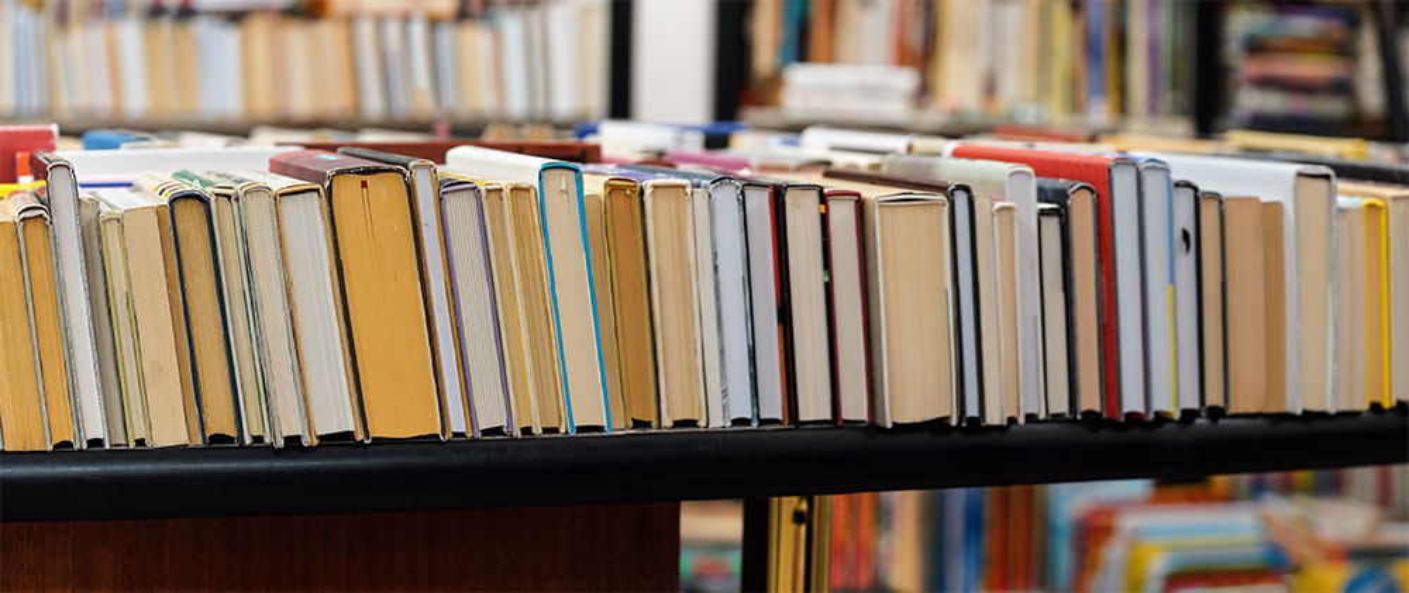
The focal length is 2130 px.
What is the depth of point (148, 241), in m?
1.580
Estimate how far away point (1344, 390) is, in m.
1.865
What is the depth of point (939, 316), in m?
1.729
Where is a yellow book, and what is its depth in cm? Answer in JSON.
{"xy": [379, 289], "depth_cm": 161.6}
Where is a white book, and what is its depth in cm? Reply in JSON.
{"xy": [73, 297], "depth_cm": 157.3}
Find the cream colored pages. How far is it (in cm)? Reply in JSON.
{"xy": [808, 303], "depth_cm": 171.1}
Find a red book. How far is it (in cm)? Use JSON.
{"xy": [1105, 231], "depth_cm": 176.9}
